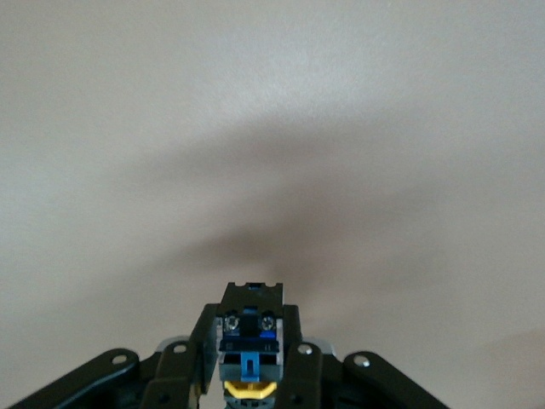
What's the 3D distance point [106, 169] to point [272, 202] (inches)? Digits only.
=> 5.1
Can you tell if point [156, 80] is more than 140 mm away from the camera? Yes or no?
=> Yes.
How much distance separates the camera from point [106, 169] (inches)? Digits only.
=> 9.9
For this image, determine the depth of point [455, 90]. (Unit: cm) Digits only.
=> 23.5
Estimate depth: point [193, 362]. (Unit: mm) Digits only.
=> 112
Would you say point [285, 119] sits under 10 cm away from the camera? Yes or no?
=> No.
